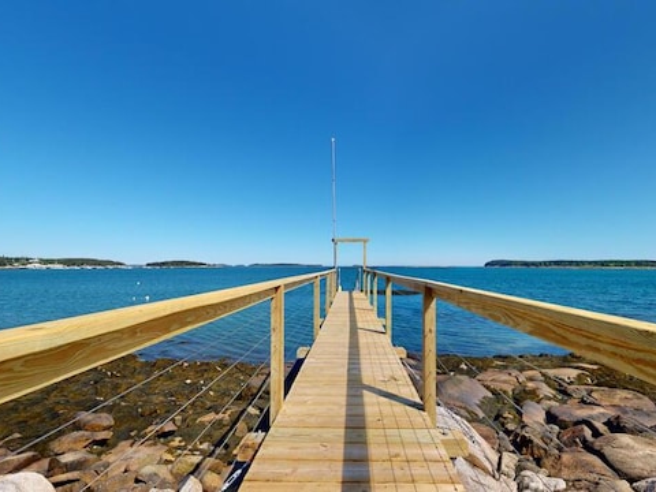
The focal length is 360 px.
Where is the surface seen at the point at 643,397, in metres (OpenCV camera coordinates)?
(5.15, 2.47, 5.49)

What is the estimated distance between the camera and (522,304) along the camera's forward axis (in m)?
1.39

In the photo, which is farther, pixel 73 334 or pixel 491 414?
pixel 491 414

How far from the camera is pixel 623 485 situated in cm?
289

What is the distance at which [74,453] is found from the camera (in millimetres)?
4293

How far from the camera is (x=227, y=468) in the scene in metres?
3.82

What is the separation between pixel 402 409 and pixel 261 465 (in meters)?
1.19

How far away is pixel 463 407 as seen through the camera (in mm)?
5045

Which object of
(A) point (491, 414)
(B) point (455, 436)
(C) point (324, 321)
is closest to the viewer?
(B) point (455, 436)

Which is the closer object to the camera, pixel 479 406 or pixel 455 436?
pixel 455 436

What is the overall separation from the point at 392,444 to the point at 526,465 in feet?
7.01

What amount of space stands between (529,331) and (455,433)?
134 centimetres

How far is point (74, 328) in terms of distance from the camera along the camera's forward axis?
0.86 metres

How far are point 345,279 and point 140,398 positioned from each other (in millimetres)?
48704

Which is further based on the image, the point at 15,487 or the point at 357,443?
the point at 15,487

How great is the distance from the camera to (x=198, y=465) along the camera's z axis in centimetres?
384

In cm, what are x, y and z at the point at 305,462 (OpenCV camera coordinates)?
(-12, 126, 209)

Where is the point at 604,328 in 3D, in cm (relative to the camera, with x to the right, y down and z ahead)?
(74, 22, 90)

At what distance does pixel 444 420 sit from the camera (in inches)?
135

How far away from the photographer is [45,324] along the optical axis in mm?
839

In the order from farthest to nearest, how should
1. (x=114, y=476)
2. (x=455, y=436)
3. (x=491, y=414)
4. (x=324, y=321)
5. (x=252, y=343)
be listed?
(x=252, y=343) → (x=324, y=321) → (x=491, y=414) → (x=114, y=476) → (x=455, y=436)

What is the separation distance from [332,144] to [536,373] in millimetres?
10898

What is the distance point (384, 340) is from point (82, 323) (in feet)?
15.3
